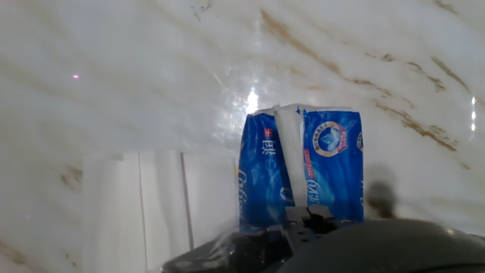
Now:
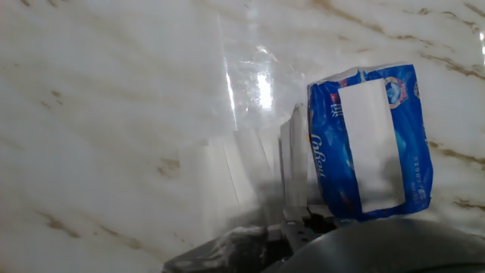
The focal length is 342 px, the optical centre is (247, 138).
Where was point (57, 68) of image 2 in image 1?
out of view
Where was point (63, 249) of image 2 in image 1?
out of view
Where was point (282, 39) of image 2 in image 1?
[229, 59]
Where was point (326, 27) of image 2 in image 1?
[279, 56]
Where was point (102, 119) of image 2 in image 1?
[13, 110]
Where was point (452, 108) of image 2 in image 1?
[402, 168]
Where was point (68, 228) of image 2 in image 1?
out of view
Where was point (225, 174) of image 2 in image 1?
[136, 197]
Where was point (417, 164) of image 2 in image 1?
hidden
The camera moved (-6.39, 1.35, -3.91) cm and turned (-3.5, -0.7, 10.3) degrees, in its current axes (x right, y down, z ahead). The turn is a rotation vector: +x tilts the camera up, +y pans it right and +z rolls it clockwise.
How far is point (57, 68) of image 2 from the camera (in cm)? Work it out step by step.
In image 1: out of view, so can't triangulate
Depth by eye ~ 35.9 cm
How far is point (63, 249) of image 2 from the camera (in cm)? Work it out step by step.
In image 1: out of view, so can't triangulate
Depth by eye ~ 35.7 cm
